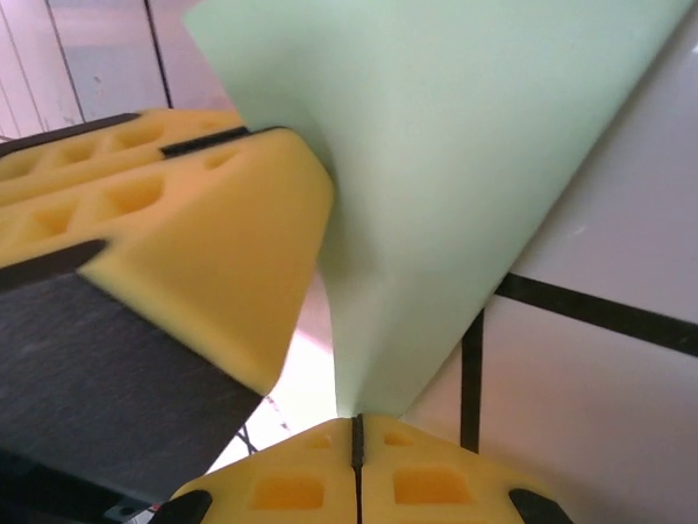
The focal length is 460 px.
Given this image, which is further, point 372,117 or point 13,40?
point 13,40

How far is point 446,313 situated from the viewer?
0.074 metres

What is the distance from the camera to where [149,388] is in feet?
0.221

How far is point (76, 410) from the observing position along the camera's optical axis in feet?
0.214

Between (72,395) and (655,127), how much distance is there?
0.079 meters

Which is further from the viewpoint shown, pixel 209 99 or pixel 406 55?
pixel 209 99

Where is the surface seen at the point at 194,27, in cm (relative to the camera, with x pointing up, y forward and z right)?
(3.7, 7.2, -2.4)

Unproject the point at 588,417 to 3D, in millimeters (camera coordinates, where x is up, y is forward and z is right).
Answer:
(-21, 62, 33)

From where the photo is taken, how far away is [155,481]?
0.080m

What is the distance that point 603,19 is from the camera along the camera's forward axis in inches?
1.80

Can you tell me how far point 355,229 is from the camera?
0.083 meters

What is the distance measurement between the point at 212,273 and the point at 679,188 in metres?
0.056

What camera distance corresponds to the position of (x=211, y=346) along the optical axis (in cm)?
6.6

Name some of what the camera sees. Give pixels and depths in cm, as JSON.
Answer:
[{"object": "sheet", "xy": [465, 141], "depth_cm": 6.1}]

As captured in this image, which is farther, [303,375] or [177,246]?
[303,375]

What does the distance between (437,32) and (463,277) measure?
34 millimetres

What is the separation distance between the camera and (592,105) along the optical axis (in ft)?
0.160

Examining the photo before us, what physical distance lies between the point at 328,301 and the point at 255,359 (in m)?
0.029
